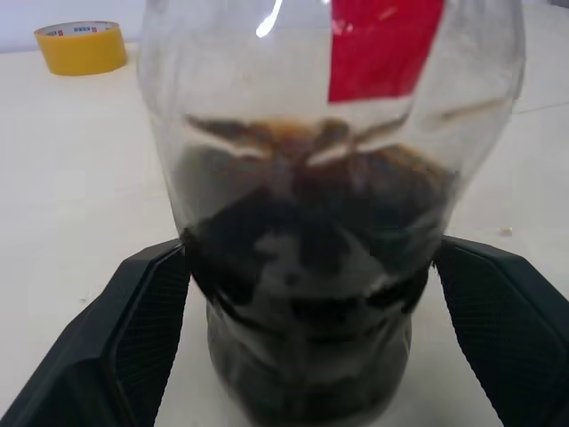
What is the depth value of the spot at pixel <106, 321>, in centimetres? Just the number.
6.1
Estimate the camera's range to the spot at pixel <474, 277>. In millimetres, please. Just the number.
75
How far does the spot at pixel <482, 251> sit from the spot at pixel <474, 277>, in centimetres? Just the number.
0.7
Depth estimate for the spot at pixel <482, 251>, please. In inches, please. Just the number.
3.1
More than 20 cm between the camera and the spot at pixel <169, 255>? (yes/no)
No
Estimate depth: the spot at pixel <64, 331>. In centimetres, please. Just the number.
7.7
